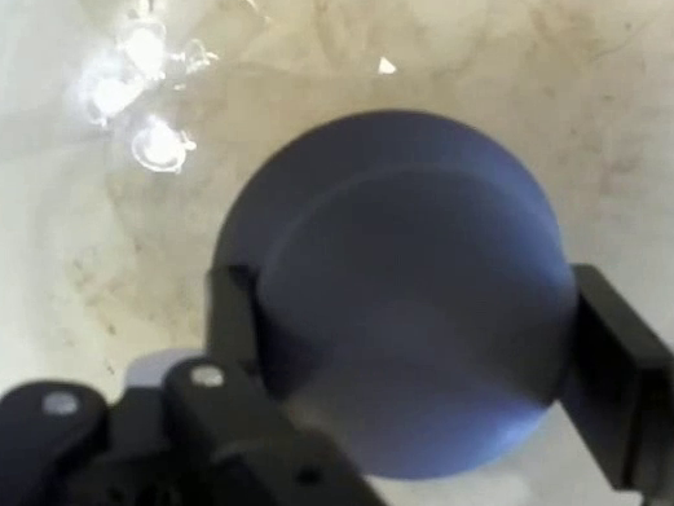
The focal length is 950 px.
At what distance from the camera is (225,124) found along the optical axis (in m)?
0.246

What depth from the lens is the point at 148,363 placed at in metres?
0.140

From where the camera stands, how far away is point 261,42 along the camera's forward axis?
0.800 feet

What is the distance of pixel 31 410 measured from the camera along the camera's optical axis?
4.41 inches

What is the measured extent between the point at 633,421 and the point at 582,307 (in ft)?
0.081

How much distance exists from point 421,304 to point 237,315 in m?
0.031

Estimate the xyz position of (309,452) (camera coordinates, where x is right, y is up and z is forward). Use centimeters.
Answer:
(-0.3, -2.1, 10.2)

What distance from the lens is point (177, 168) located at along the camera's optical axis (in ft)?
0.810

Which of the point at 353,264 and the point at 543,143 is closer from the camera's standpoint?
the point at 353,264

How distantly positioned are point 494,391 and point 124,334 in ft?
0.409

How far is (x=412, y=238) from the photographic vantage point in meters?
0.158

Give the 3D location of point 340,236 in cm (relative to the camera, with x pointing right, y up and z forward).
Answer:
(0.0, 0.3, 15.7)

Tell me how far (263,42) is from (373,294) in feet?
0.357

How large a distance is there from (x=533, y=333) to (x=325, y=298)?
0.113ft

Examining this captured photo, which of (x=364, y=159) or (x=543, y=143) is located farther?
(x=543, y=143)

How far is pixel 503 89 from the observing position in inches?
9.96

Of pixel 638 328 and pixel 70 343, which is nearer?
pixel 638 328

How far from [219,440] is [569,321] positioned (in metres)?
0.075

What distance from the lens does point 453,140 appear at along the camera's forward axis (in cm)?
16.6

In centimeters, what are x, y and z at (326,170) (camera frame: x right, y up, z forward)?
(-0.2, 1.4, 16.1)

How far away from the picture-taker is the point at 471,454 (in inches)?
6.40
